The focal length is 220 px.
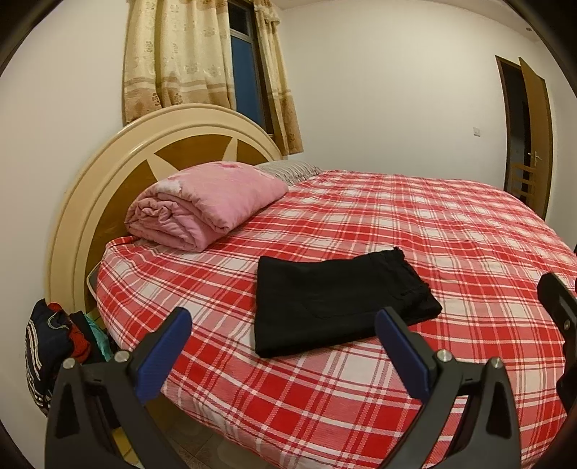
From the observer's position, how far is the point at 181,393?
0.275m

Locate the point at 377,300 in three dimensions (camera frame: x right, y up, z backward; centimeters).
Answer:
(15.3, -8.7, -32.4)

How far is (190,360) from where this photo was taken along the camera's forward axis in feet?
1.011

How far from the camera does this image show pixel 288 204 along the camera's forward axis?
866 millimetres

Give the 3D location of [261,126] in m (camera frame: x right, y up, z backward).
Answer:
(-0.172, 1.014, -1.687)

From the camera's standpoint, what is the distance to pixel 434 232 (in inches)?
22.44

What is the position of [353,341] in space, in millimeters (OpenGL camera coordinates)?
(106, -143, -296)

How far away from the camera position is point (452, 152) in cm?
161.2

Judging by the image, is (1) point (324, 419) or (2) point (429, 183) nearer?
(1) point (324, 419)

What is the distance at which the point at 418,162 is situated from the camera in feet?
5.921

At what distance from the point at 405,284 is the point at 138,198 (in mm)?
785

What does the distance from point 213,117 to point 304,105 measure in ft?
4.242

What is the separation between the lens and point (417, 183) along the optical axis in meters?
1.097

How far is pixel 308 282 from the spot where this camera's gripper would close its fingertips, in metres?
0.264

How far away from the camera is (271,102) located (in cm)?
160.6

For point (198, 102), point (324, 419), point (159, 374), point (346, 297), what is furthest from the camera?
point (198, 102)

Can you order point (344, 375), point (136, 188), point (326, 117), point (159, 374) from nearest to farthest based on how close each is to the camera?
point (159, 374) → point (344, 375) → point (136, 188) → point (326, 117)

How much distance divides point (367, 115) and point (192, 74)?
166.6 centimetres

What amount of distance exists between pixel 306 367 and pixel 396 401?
0.136 meters

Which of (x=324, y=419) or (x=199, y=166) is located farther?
(x=199, y=166)

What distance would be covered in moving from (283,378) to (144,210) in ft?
2.026

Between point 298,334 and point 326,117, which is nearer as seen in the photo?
point 298,334

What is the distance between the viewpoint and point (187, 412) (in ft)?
0.887

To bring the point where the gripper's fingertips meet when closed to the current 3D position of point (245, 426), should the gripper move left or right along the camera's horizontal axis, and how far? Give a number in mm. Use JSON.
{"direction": "left", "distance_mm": 49}

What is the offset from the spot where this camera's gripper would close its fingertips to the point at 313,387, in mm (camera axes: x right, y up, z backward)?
(42, -154, -118)

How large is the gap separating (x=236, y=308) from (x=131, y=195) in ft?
2.431

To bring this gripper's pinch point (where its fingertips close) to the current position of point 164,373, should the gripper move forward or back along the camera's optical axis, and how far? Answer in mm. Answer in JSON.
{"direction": "back", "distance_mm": 56}
